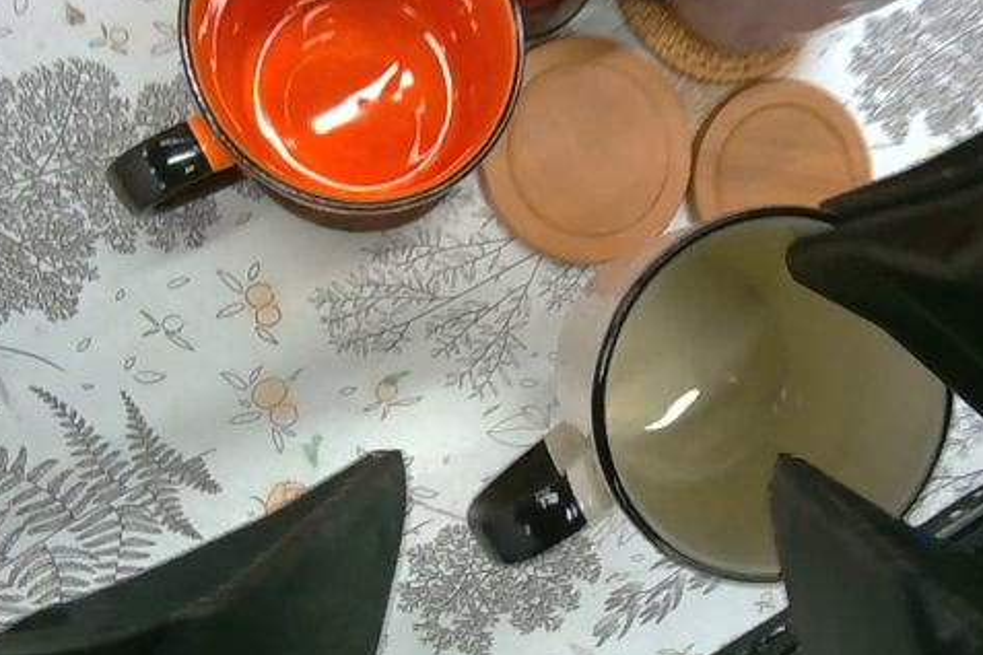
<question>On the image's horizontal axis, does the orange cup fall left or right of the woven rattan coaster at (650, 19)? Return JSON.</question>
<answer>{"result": "left"}</answer>
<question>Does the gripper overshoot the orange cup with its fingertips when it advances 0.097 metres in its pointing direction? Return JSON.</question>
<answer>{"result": false}</answer>
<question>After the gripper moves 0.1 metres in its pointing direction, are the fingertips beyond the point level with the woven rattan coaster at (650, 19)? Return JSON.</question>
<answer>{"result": false}</answer>
